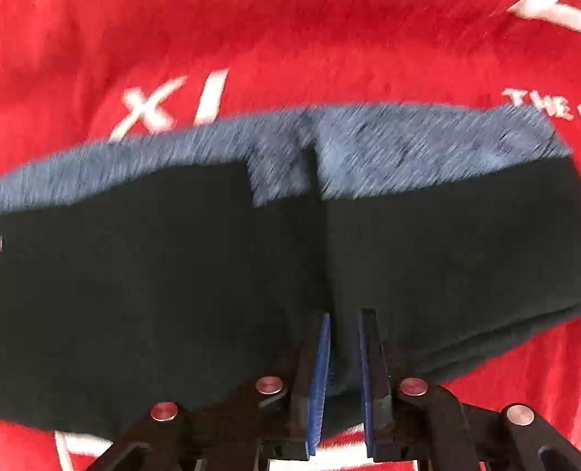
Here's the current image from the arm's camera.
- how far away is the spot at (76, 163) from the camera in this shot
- 19.9cm
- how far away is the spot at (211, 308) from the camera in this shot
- 17.9cm
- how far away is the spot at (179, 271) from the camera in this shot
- 18.6cm
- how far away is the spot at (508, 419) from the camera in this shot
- 5.1cm
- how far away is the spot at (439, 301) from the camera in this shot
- 13.5cm
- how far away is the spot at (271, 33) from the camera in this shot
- 24.0cm
